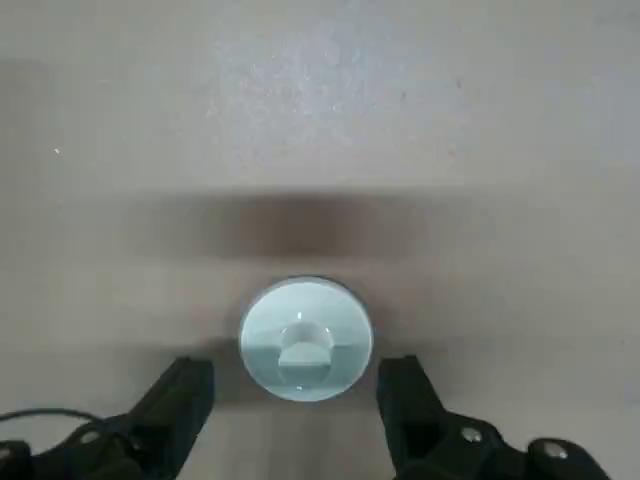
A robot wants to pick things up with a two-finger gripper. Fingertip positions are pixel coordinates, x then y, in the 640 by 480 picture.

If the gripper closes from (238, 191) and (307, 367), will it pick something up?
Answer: No

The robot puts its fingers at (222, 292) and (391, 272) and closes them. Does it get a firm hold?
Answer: No

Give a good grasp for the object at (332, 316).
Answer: [[217, 332], [394, 337]]

